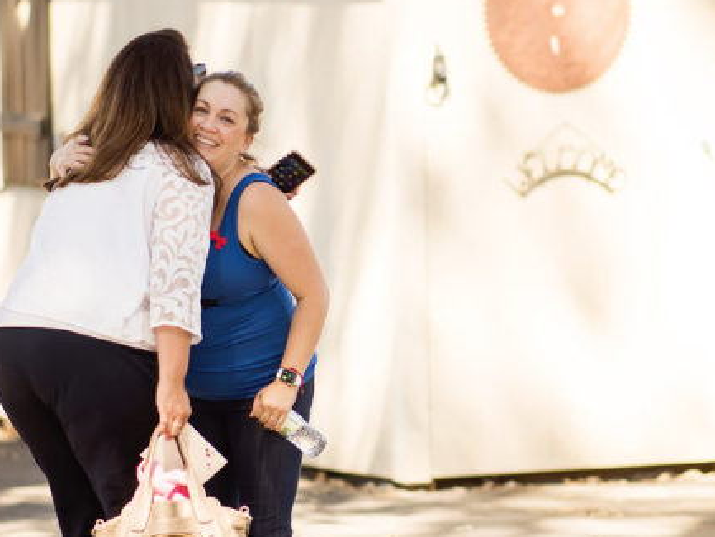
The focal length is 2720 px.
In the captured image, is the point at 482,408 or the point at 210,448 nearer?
the point at 210,448

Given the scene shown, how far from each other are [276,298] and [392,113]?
13.5 feet

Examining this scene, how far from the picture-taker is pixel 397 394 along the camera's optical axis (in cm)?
1057

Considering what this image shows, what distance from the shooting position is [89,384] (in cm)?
620

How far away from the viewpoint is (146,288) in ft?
20.4

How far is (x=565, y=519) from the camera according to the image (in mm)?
10000

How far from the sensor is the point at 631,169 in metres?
11.0

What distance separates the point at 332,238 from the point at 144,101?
462cm

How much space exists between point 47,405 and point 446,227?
4.50 metres

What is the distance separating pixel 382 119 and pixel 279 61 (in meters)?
0.72

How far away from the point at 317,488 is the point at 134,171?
471cm

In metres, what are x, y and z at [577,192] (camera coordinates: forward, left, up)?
(10.91, -0.88, 0.31)

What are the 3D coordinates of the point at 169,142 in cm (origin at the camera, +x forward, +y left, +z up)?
(633, 43, 29)

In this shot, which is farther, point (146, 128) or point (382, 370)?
point (382, 370)

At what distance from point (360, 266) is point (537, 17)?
121cm

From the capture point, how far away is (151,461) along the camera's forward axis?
6094 millimetres

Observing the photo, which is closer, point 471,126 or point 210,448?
point 210,448

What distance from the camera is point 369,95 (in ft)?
35.0

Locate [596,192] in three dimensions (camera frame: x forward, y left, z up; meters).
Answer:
(10.94, -0.97, 0.31)

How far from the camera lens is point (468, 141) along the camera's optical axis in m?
10.7

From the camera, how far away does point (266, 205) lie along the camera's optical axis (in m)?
6.36
